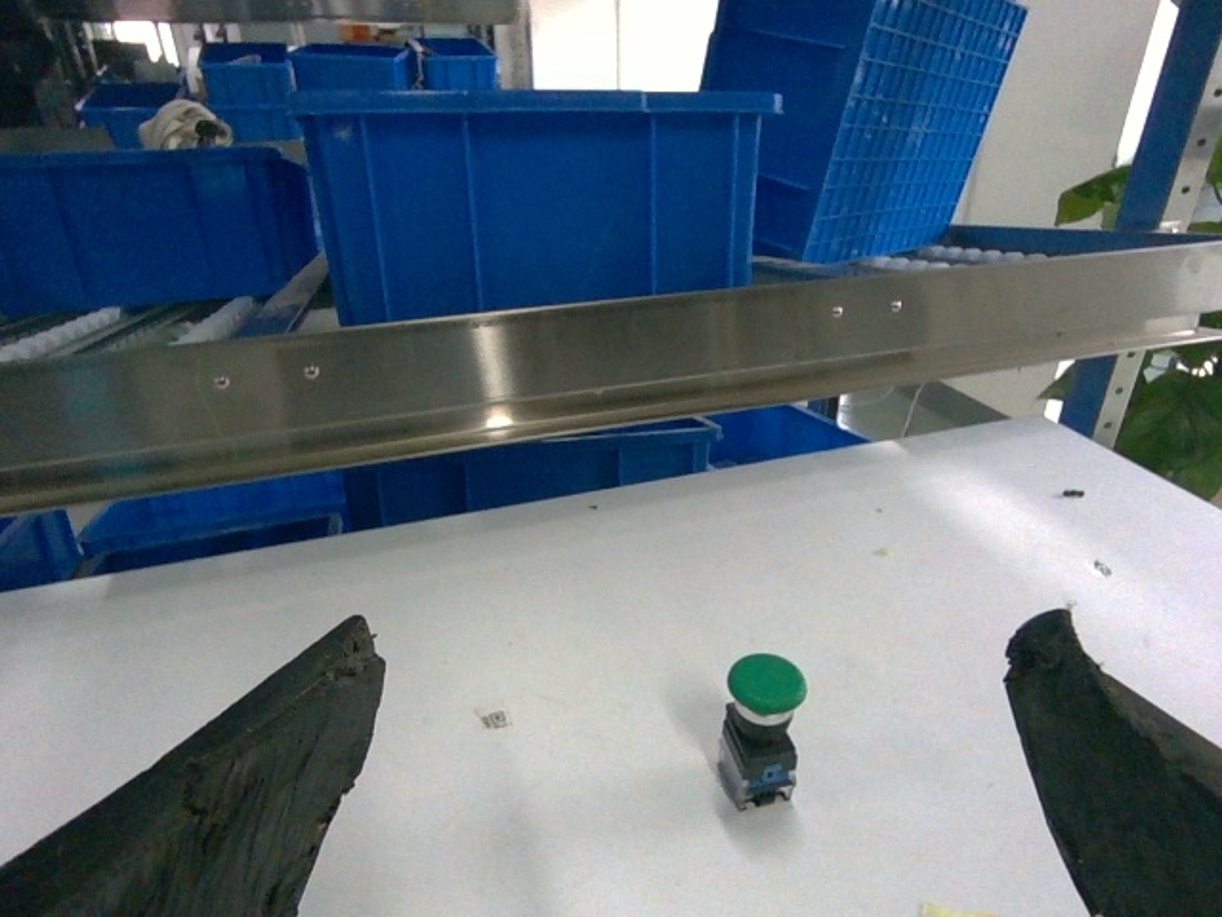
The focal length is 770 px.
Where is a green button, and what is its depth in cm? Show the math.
Position in the image: (766, 682)
Edge pixels: (728, 684), (804, 684)
Span in pixels = 804 - 728 = 76 px
Actual span ≈ 3.6 cm
Distance = focal length · actual span / span in pixels = 770 · 3.6 / 76 = 36.5 cm
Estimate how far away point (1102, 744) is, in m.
0.08
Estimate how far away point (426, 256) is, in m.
0.53
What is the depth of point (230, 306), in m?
0.87
